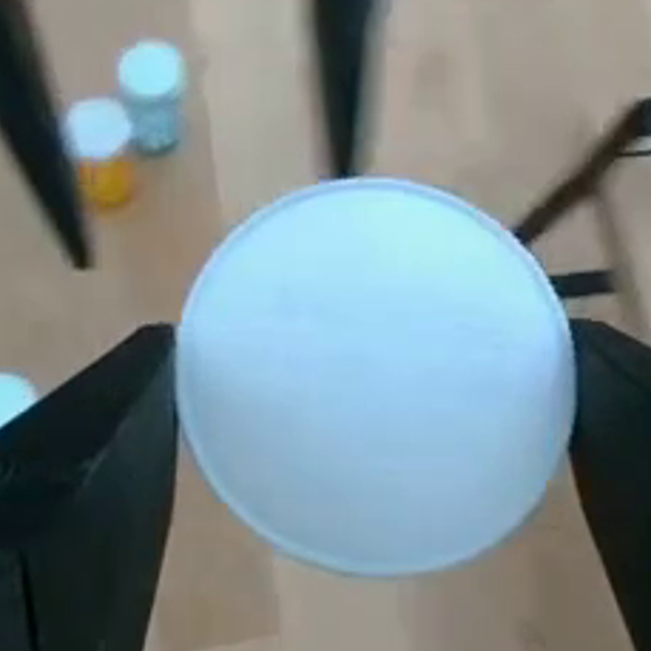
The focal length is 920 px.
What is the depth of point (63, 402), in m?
0.08
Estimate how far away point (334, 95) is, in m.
0.20
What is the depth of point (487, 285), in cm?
10.6
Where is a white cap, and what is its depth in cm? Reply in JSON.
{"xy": [376, 351], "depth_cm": 10.4}
